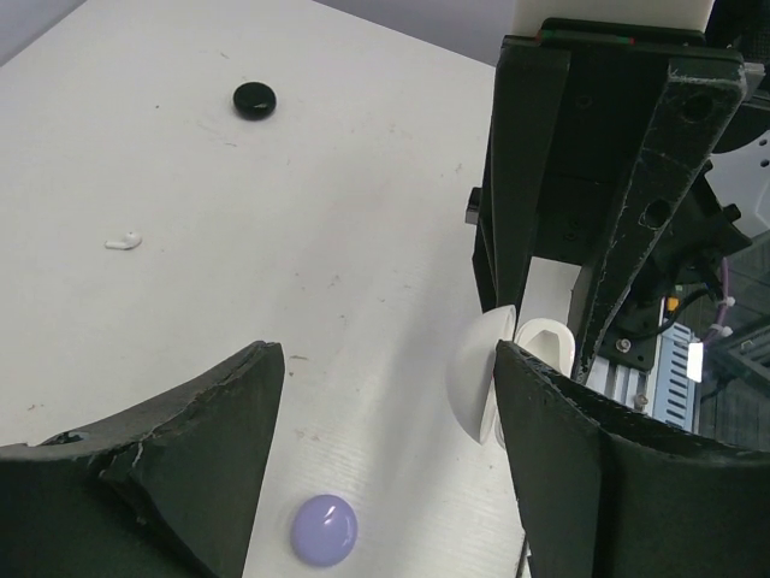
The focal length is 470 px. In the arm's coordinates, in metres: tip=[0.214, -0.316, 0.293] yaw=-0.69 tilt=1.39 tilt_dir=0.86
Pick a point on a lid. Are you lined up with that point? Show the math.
Lid: at (472, 379)
Spot straight below the gripper: (348, 478)
Offset right in the picture ≈ 0.028 m
Offset up in the picture ≈ -0.008 m (measured in the arm's xy plane; from this camera angle, the point appears above the landing spot)
Picture right, in the arm's axes = (cos(yaw), sin(yaw)) = (cos(-0.69), sin(-0.69)) = (0.771, -0.637)
Picture up, in the arm's axes = (-sin(yaw), cos(yaw)) = (0.637, 0.771)
Move = offset right × picture right + offset up × picture up = 0.028 × (0.771, -0.637) + (-0.008) × (0.637, 0.771) = (0.016, -0.024) m
Target = tip + move = (0.214, -0.316) + (0.016, -0.024) = (0.230, -0.340) m
Length of the move = √(0.016² + (-0.024)²) = 0.029 m
Lined up (within 0.02 m)? 0.029 ≥ 0.02, so no
